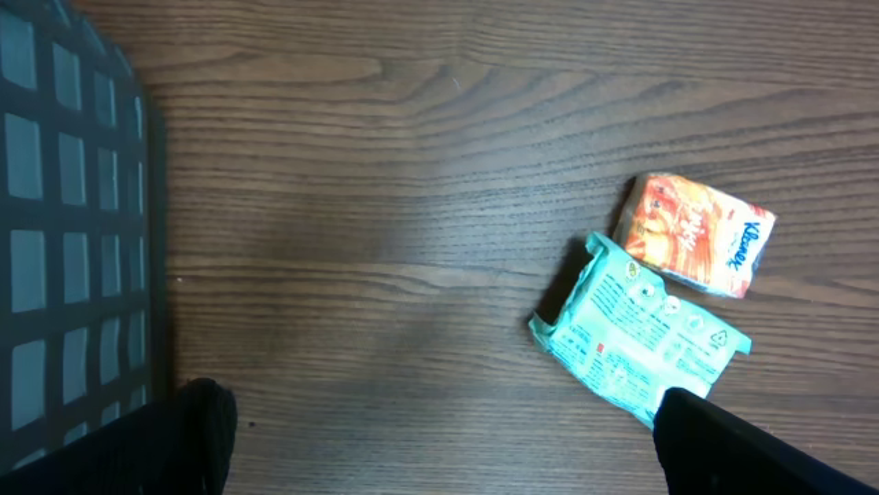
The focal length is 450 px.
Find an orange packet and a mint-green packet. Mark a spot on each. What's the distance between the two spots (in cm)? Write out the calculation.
Orange packet: pixel (691, 228), depth: about 24.9 cm
Mint-green packet: pixel (636, 341), depth: about 25.0 cm
Offset across the image: about 7.0 cm
Depth offset = 25.0 - 24.9 = 0.1 cm
Straight-line distance = sqrt(offset across the image^2 + depth offset^2) = sqrt(7.0^2 + 0.1^2) = 7.0 cm
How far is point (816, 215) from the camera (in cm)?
27.9
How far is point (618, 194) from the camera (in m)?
0.273
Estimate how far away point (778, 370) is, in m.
0.278
